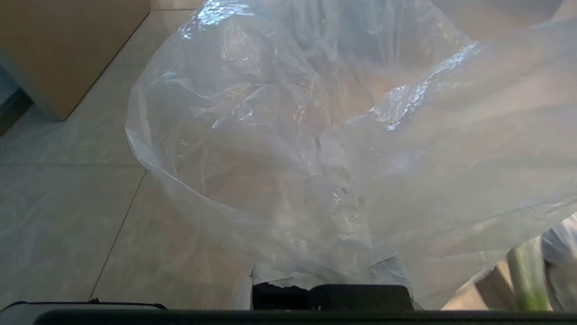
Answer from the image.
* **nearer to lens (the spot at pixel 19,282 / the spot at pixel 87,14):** the spot at pixel 19,282
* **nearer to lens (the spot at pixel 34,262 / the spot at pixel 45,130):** the spot at pixel 34,262
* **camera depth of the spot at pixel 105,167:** 36.5 inches
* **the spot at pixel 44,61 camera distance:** 39.5 inches
